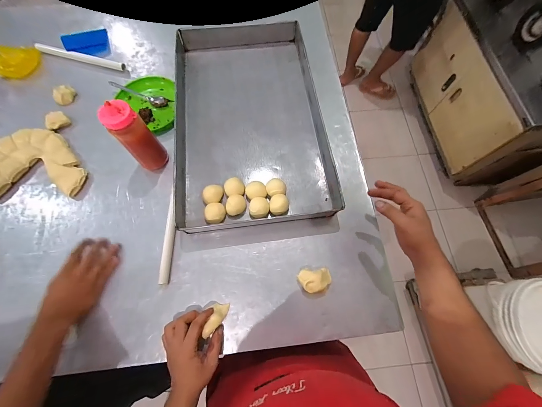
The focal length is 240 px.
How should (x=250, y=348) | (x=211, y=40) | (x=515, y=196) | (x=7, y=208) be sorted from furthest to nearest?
(x=515, y=196) → (x=211, y=40) → (x=7, y=208) → (x=250, y=348)

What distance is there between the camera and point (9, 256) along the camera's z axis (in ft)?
1.695

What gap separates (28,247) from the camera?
51.8 centimetres

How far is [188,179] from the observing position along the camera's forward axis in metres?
0.578

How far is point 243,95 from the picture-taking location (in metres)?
0.674

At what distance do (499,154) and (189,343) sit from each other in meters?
1.619

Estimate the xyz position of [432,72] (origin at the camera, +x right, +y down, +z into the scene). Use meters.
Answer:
(0.957, -0.775, 1.404)

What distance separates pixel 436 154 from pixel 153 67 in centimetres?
164.6

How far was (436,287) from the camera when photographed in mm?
375

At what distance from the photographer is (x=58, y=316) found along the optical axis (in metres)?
0.436

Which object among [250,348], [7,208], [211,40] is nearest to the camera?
[250,348]

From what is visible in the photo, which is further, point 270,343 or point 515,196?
point 515,196

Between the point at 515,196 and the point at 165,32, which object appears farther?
the point at 515,196

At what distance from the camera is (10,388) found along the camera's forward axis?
0.339 meters

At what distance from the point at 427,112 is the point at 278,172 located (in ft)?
4.523

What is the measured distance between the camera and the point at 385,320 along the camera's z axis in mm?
489

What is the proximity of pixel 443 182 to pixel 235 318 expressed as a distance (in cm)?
158.5

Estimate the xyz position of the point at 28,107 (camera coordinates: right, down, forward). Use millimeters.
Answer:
(-698, -274, 677)

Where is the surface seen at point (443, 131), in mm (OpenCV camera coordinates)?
(1000, -416, 1369)

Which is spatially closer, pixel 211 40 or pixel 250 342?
pixel 250 342

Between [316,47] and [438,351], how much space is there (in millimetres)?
776

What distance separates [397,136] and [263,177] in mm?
1300

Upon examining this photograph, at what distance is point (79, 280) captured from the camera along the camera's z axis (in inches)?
18.53
